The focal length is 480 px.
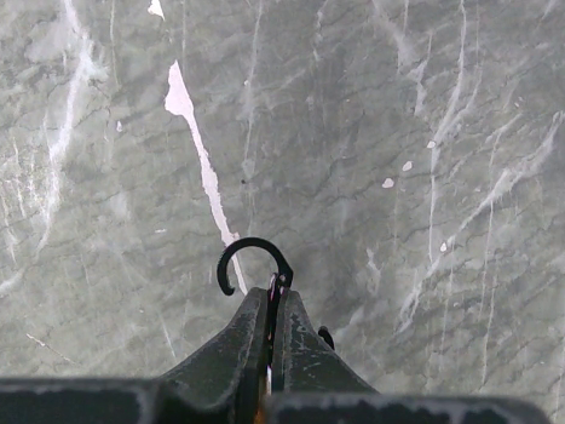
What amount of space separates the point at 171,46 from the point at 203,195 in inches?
2.40

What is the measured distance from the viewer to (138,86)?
0.20 metres

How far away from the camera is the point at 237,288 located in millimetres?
193

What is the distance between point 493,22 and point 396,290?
0.12 m

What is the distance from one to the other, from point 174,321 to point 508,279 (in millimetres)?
140

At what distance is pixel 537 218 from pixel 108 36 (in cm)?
19.1

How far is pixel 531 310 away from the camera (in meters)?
0.20

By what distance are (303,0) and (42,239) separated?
142 millimetres

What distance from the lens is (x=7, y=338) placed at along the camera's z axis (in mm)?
191

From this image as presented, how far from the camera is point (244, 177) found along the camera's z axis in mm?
194

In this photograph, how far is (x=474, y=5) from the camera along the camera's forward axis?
0.650 feet

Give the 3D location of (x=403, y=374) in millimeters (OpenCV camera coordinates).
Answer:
(51, 68, 193)

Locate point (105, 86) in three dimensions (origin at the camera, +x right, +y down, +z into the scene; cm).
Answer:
(-7.0, -5.0, 19.4)

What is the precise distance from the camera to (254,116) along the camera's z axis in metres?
0.20

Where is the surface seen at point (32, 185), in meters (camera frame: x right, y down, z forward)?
(-0.100, -0.010, 0.193)

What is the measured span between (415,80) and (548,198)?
0.07 m

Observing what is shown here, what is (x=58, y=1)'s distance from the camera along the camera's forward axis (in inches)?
7.68

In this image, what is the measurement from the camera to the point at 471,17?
7.79 inches
